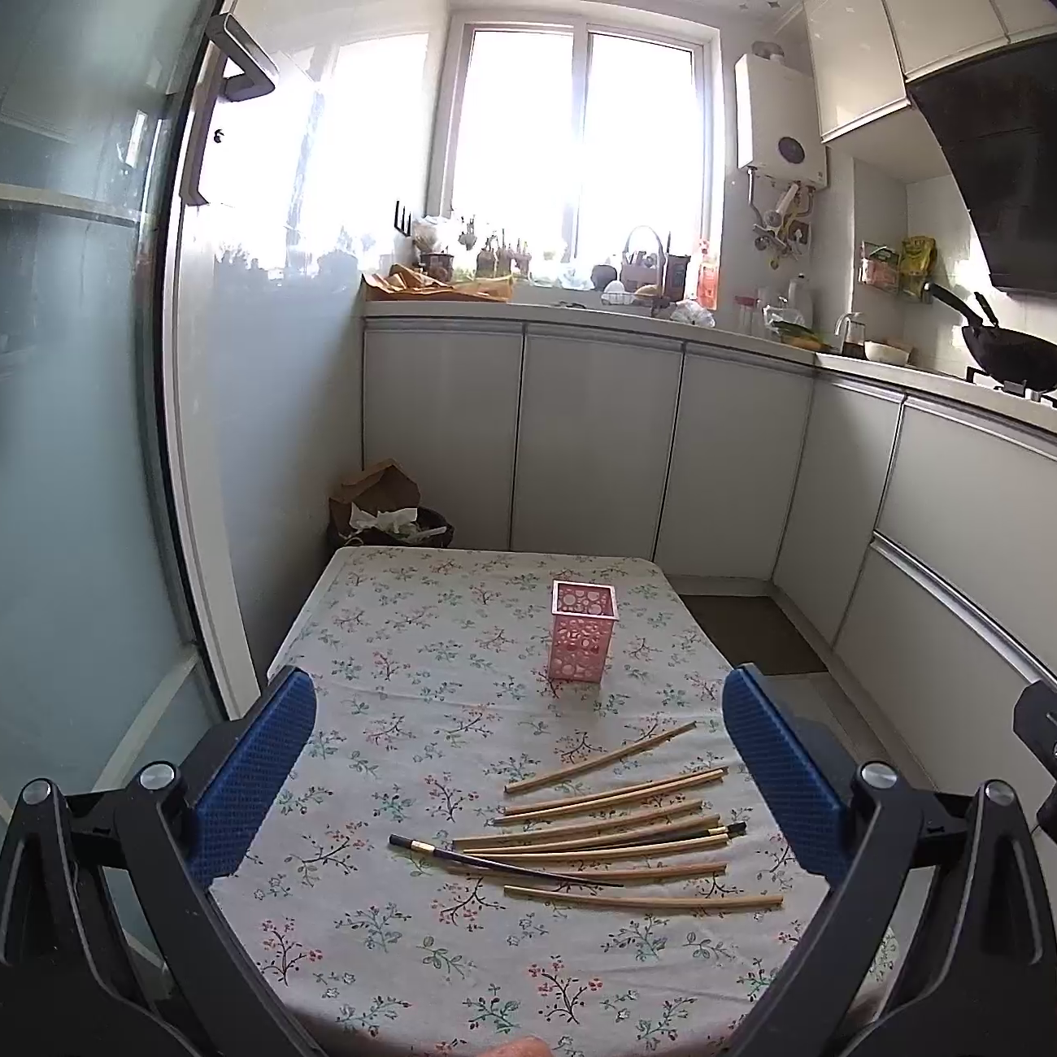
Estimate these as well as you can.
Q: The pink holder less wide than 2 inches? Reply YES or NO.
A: NO.
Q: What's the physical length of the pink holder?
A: Looks like 5.0 inches.
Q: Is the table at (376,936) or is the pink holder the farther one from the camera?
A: The pink holder is the more distant one.
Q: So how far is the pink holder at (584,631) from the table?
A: It's about 15.6 inches.
